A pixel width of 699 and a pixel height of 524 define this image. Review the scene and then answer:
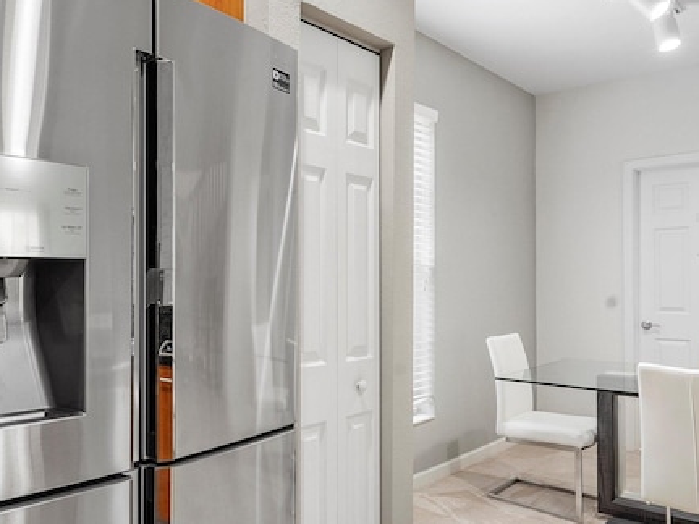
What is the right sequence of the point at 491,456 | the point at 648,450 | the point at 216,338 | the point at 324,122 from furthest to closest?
the point at 491,456, the point at 648,450, the point at 324,122, the point at 216,338

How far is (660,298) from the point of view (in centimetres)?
490

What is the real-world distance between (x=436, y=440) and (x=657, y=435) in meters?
1.67

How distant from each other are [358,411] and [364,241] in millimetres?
558

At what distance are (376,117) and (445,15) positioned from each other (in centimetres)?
182

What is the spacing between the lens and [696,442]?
2.54m

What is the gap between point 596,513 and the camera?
3.59 m

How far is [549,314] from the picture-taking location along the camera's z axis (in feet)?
17.4

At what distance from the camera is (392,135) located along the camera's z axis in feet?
7.35

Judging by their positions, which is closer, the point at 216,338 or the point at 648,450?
the point at 216,338

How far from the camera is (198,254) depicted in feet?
4.26

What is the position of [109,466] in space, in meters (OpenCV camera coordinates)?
(-0.42, 0.36, 1.13)

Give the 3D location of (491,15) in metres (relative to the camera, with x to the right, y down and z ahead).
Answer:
(0.78, -1.37, 3.78)

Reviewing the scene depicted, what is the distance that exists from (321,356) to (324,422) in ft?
0.66

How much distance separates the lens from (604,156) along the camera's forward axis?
5.08 metres

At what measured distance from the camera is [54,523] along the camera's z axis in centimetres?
103

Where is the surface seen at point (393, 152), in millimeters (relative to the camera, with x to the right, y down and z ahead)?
(147, -366, 2241)

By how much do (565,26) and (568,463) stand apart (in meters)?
2.80

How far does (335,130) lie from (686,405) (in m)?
1.68

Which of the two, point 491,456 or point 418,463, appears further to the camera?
point 491,456

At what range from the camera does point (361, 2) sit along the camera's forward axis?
209 cm

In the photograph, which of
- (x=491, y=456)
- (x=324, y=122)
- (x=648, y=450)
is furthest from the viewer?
(x=491, y=456)

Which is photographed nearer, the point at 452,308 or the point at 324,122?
the point at 324,122
